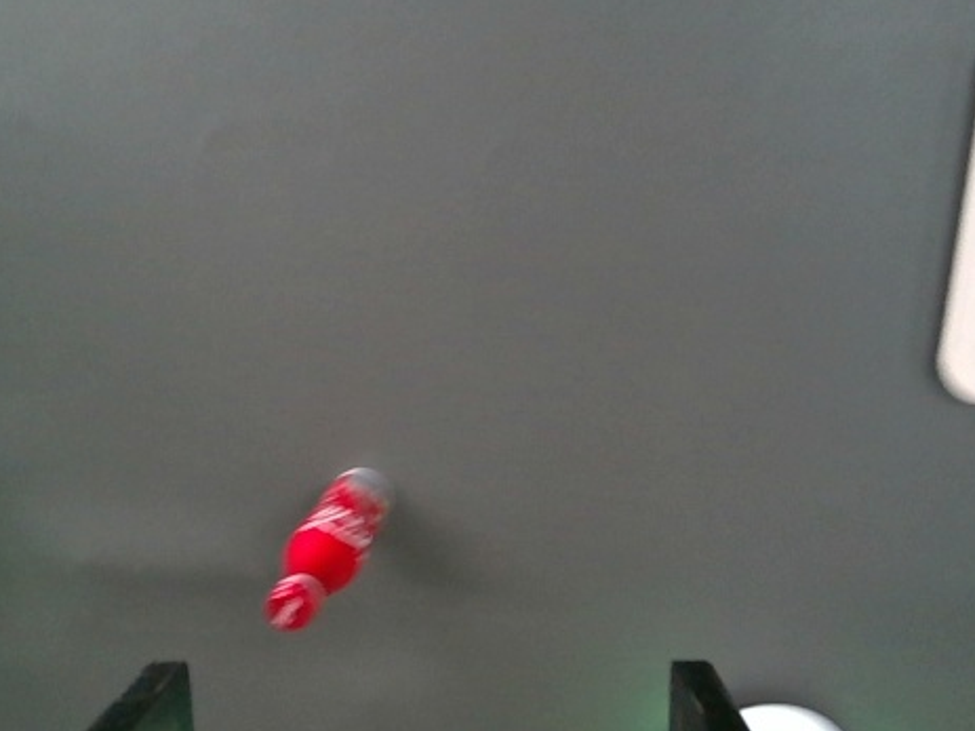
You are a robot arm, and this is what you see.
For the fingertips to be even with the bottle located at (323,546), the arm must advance 13.8 inches.
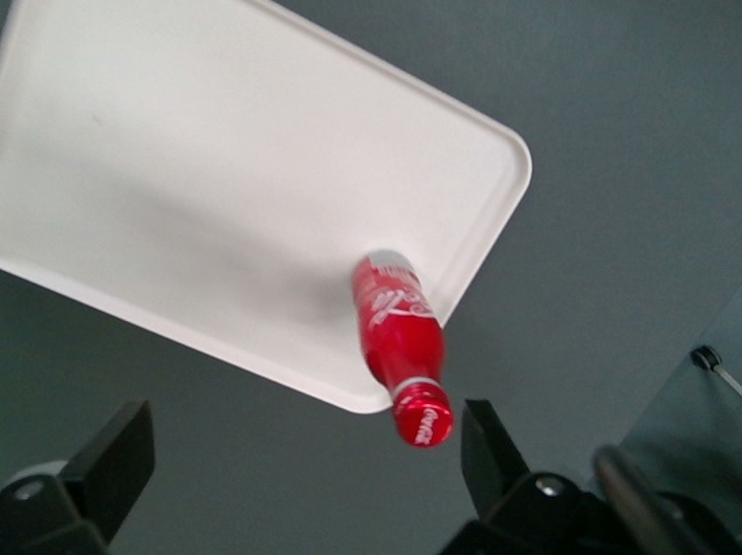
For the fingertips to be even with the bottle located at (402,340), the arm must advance 4.3 inches.
